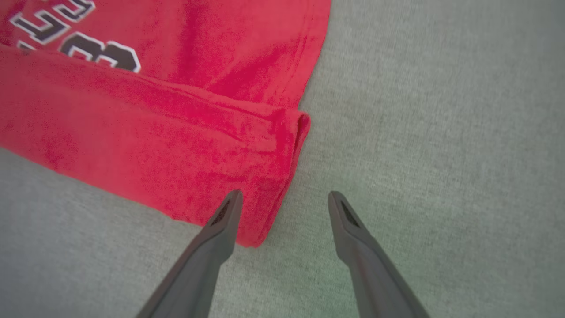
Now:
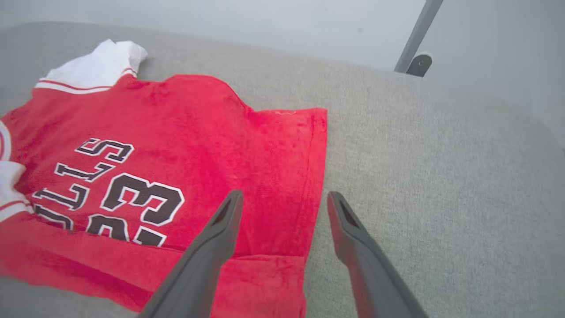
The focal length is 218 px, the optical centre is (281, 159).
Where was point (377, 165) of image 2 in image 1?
[423, 83]
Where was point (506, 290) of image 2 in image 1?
out of view
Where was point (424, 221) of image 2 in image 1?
[484, 166]
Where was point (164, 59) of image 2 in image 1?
out of view
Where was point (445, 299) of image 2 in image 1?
[499, 269]
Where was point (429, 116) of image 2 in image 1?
[503, 13]
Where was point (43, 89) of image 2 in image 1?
out of view
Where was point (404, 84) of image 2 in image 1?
out of view
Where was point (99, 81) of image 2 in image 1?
out of view
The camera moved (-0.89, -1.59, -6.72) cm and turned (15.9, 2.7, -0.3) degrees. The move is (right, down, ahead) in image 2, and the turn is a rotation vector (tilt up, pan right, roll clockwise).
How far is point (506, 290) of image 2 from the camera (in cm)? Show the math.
Same point in image 1: out of view, so can't triangulate
Depth ≈ 18.6 cm
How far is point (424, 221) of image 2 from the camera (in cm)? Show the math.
Same point in image 1: (484, 166)
Lens distortion: too large to triangulate
Depth ≈ 21.0 cm
